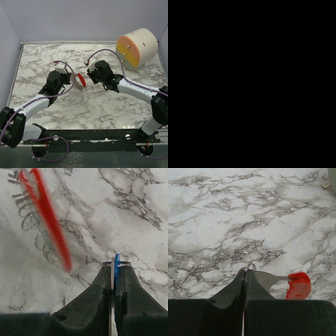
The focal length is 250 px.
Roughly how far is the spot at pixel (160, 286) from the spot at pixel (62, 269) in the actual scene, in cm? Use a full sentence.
Measured point to point, the spot at pixel (160, 286) and the spot at pixel (62, 269) are 11.1 centimetres apart.
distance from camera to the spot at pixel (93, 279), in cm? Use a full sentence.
In this image, the depth of the spot at pixel (93, 279) is roughly 27.6 centimetres.
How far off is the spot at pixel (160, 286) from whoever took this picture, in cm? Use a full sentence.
The spot at pixel (160, 286) has a depth from the camera of 27.0 centimetres.
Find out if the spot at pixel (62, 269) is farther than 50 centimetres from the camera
no
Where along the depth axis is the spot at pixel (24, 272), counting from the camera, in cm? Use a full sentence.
The z-distance from the camera to the spot at pixel (24, 272) is 28.3 centimetres.
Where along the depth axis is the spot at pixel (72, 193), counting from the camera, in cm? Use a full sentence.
The spot at pixel (72, 193) appears at a camera distance of 28.5 centimetres.
